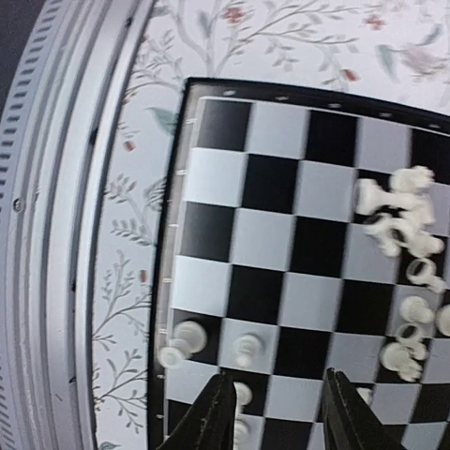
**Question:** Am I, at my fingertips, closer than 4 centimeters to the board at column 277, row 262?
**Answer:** No

